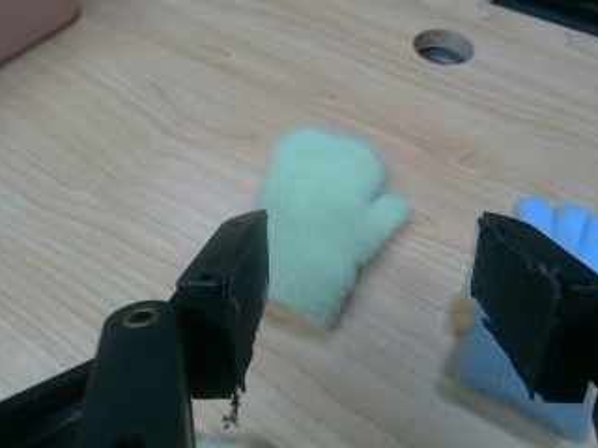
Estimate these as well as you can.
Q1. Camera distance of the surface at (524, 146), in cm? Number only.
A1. 26.2

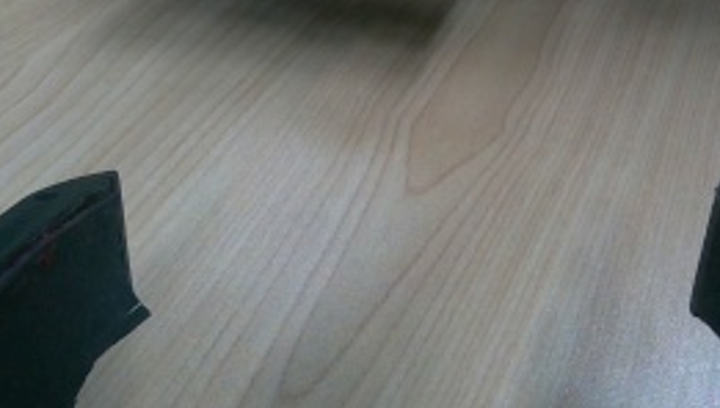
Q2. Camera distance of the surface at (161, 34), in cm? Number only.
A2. 19.4

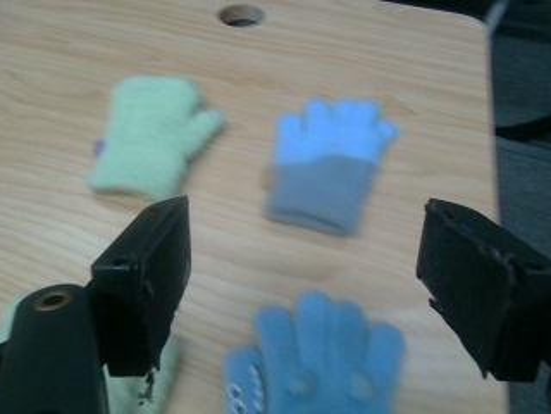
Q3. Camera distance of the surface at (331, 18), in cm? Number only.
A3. 39.9

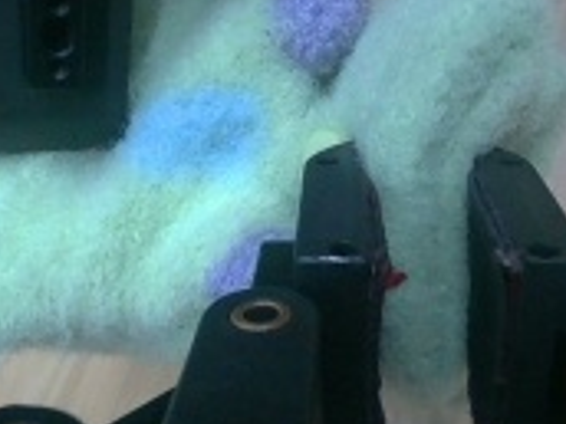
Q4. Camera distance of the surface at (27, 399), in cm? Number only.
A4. 28.0

